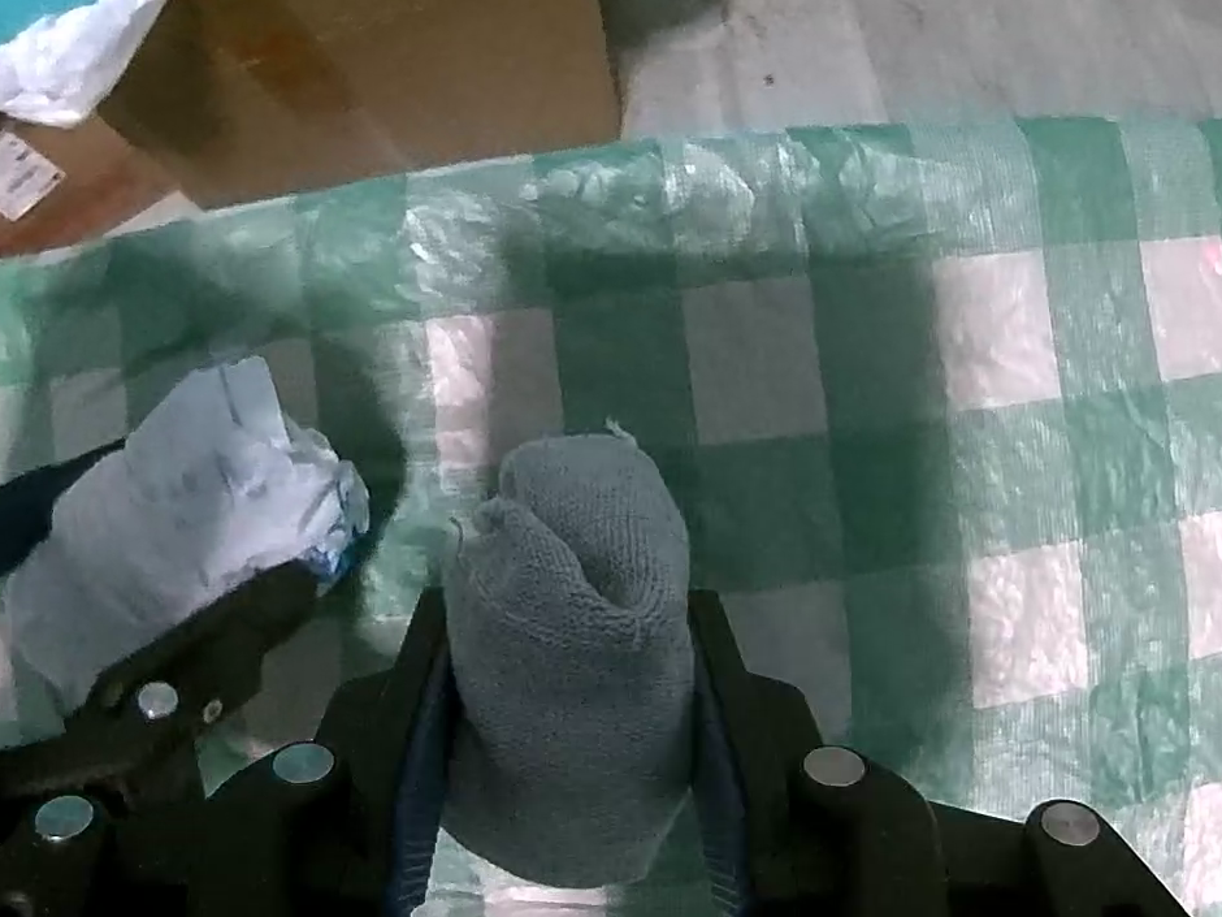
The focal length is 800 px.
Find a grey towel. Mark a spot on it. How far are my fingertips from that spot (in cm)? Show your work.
Where the fingertips would meet: at (575, 636), depth ~ 12.9 cm
Grey towel: at (570, 574), depth ~ 8.8 cm
Ahead = object depth - fingertip depth = 8.8 - 12.9 = -4.1 cm
Right of the fingertips ~ -0.1 cm
Down from the fingertips ~ -1.9 cm
Total distance = sqrt(ahead**2 + right**2 + down**2) = sqrt((-4.1)**2 + (-0.1)**2 + (-1.9)**2) = 4.5 cm
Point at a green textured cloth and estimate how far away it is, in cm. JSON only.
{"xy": [1031, 445], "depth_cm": 16.5}
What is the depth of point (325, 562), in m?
0.15
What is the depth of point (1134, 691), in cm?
15.0
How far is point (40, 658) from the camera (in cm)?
14.3
